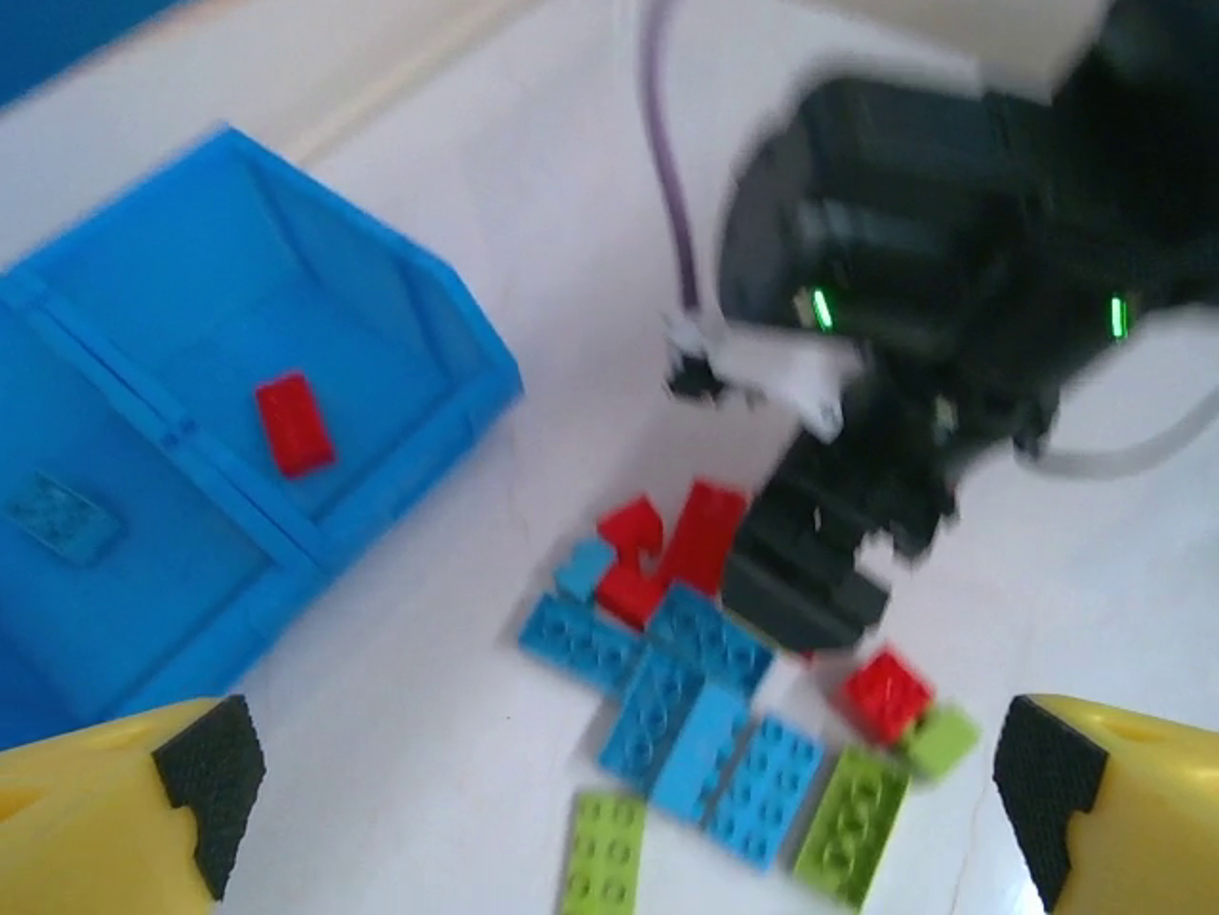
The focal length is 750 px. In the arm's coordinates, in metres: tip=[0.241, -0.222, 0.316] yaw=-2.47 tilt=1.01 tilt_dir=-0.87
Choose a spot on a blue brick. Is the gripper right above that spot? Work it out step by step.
Blue brick: pixel (755, 811)
Going straight down, the gripper lands at: (655, 873)
Gap right in the image ≈ 0.046 m
Gap up in the image ≈ 0.025 m
Image right, in the arm's axes = (cos(yaw), sin(yaw)) = (cos(-2.47), sin(-2.47)) = (-0.783, -0.622)
Image up, in the arm's axes = (-sin(yaw), cos(yaw)) = (0.622, -0.783)
Move = gap right × image right + gap up × image up = 0.046 × (-0.783, -0.622) + 0.025 × (0.622, -0.783) = (-0.020, -0.048) m
New position = tip + move = (0.241, -0.222) + (-0.020, -0.048) = (0.221, -0.270) m
Length of the move = √((-0.020)² + (-0.048)²) = 0.052 m
Lined up (within 0.02 m)? 0.052 ≥ 0.02, so no
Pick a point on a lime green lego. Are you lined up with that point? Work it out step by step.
Lime green lego: pixel (858, 814)
Going straight down, the gripper lands at: (655, 873)
Gap right in the image ≈ 0.092 m
Gap up in the image ≈ 0.021 m
Image right, in the arm's axes = (cos(yaw), sin(yaw)) = (cos(-2.47), sin(-2.47)) = (-0.783, -0.622)
Image up, in the arm's axes = (-sin(yaw), cos(yaw)) = (0.622, -0.783)
Move = gap right × image right + gap up × image up = 0.092 × (-0.783, -0.622) + 0.021 × (0.622, -0.783) = (-0.059, -0.074) m
New position = tip + move = (0.241, -0.222) + (-0.059, -0.074) = (0.182, -0.296) m
Length of the move = √((-0.059)² + (-0.074)²) = 0.095 m
Lined up (within 0.02 m)? 0.095 ≥ 0.02, so no
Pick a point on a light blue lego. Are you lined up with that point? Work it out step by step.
Light blue lego: pixel (688, 624)
Going straight down, the gripper lands at: (655, 873)
Gap right in the image ≈ 0.021 m
Gap up in the image ≈ 0.112 m
Image right, in the arm's axes = (cos(yaw), sin(yaw)) = (cos(-2.47), sin(-2.47)) = (-0.783, -0.622)
Image up, in the arm's axes = (-sin(yaw), cos(yaw)) = (0.622, -0.783)
Move = gap right × image right + gap up × image up = 0.021 × (-0.783, -0.622) + 0.112 × (0.622, -0.783) = (0.053, -0.101) m
New position = tip + move = (0.241, -0.222) + (0.053, -0.101) = (0.294, -0.323) m
Length of the move = √(0.053² + (-0.101)²) = 0.114 m
Lined up (within 0.02 m)? 0.114 ≥ 0.02, so no
